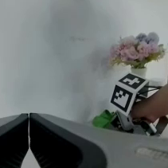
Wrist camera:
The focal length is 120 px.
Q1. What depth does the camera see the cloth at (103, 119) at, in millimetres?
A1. Around 428 millimetres.

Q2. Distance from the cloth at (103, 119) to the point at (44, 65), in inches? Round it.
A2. That's roughly 10 inches.

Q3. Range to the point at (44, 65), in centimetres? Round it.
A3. It's about 34 centimetres away.

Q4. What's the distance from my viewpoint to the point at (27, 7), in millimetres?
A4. 269 millimetres from the camera.

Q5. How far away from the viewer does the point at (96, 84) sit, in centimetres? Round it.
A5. 49 centimetres or so.

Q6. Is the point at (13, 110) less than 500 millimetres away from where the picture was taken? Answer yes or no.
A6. yes

